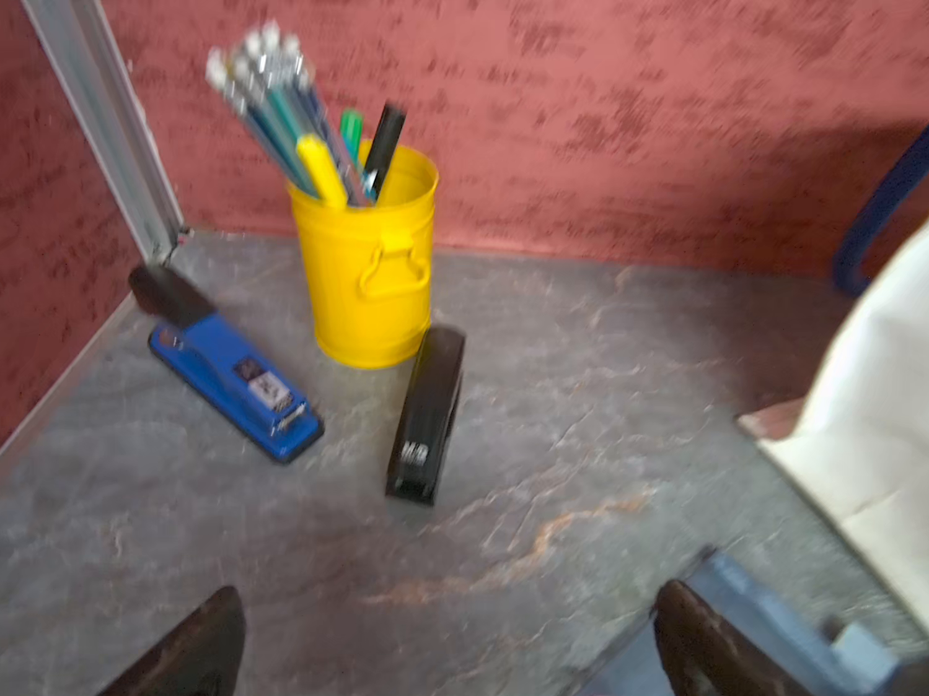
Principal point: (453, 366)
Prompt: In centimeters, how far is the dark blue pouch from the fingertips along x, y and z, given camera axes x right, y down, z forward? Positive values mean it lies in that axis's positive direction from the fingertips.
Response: (16.7, 7.0, 12.0)

